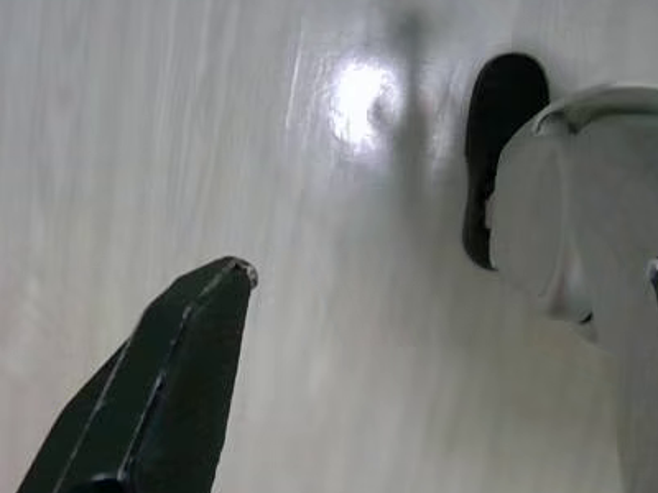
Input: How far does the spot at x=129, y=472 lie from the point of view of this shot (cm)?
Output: I'd say 7.2 cm.
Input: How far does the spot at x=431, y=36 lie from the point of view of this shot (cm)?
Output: I'd say 55.1 cm.
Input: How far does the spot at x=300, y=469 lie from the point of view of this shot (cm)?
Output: I'd say 67.2 cm.
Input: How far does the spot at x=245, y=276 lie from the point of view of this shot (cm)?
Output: I'd say 11.2 cm.
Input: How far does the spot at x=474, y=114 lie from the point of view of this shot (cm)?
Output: I'd say 55.4 cm.
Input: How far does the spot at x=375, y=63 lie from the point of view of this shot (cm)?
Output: I'd say 56.4 cm.
